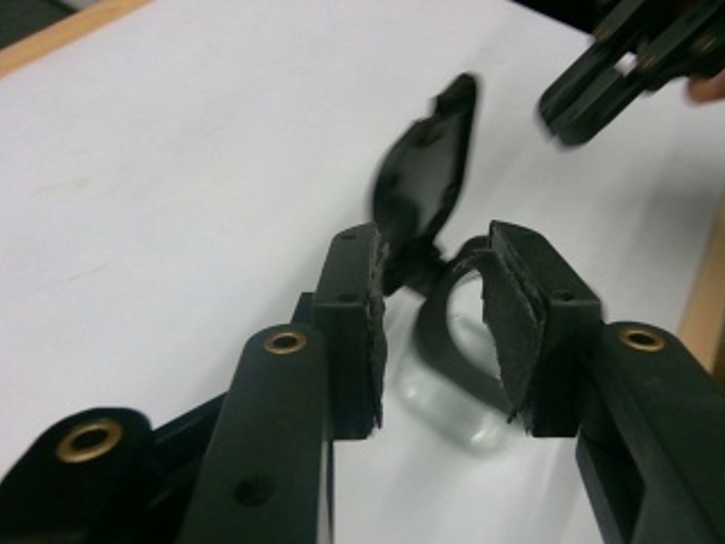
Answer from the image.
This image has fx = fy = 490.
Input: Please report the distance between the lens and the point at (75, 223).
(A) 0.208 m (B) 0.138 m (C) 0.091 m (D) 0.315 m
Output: D
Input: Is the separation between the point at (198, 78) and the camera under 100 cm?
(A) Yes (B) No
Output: A
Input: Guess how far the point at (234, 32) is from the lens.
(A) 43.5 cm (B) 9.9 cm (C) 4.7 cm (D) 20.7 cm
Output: A
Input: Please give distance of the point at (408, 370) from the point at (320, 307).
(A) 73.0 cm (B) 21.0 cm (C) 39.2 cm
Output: B
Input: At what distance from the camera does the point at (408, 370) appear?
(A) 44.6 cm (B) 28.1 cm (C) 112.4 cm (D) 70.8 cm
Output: B
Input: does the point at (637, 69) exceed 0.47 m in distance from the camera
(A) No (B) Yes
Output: A
